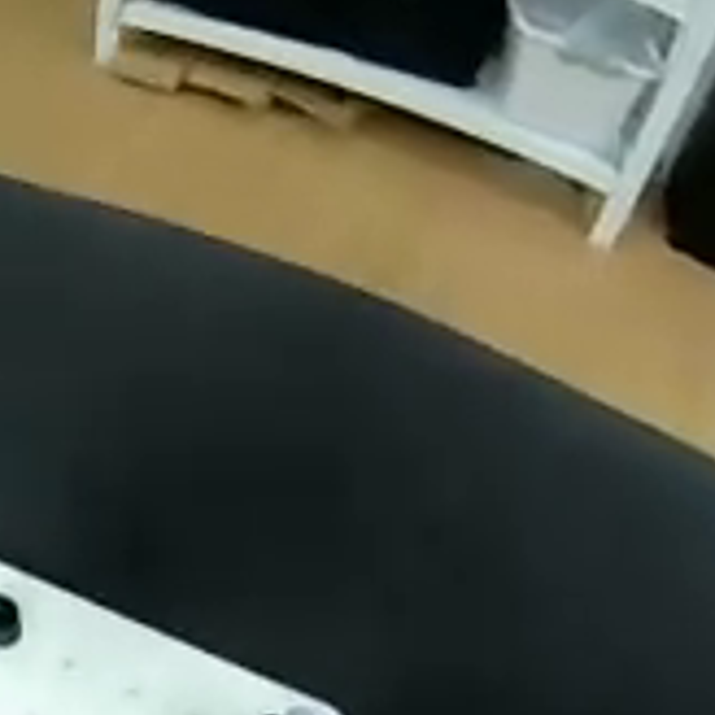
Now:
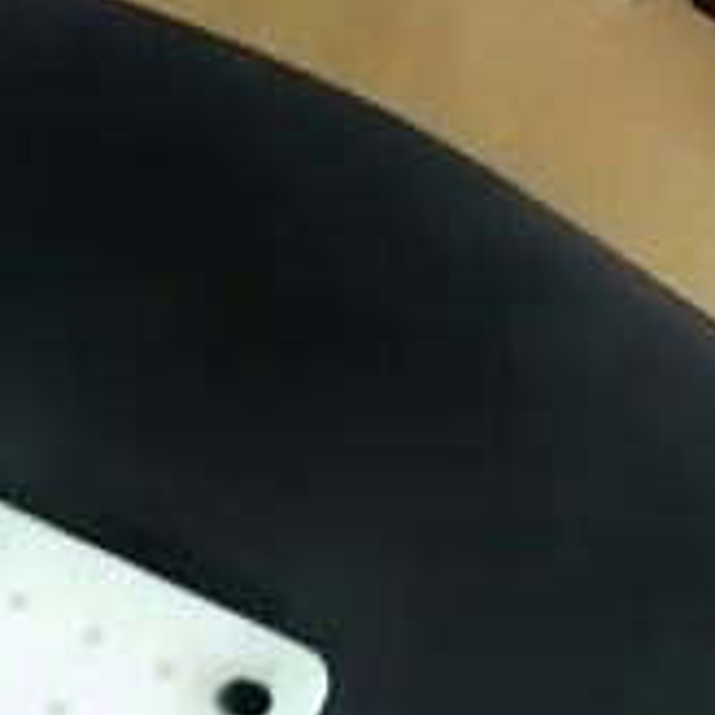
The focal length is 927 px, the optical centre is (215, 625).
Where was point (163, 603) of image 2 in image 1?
[199, 669]
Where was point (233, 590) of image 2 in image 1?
[264, 660]
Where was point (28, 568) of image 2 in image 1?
[76, 637]
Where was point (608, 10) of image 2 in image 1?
[593, 262]
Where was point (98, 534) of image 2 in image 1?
[136, 615]
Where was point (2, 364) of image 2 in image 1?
[52, 482]
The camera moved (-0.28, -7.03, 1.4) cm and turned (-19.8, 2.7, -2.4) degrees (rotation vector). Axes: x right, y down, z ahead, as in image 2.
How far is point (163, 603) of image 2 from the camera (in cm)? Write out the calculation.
Same point in image 1: (199, 669)
Lens distortion: small
Corrected for the turn = (199, 669) rotated by (19.8, -2.7, 2.4) degrees = (158, 338)
Shift in y = 338 − 603 = -265 px
Pixels from centre = 338 − 625 = -287 px
Depth = (focal length × move down − pixels from centre × move ahead) ÷ shift = (927 × (-7.03) − (-287) × 1.4) ÷ (-265) = (-6516.81 − (-401.8)) ÷ (-265) = -6115.01 ÷ (-265) = 23.1 cm
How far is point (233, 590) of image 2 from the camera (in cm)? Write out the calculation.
Same point in image 1: (264, 660)
Lens distortion: small
Corrected for the turn = (264, 660) rotated by (19.8, -2.7, 2.4) degrees = (227, 332)
Shift in y = 332 − 590 = -258 px
Pixels from centre = 332 − 625 = -293 px
Depth = (focal length × move down − pixels from centre × move ahead) ÷ shift = (927 × (-7.03) − (-293) × 1.4) ÷ (-258) = (-6516.81 − (-410.2)) ÷ (-258) = -6106.61 ÷ (-258) = 23.7 cm
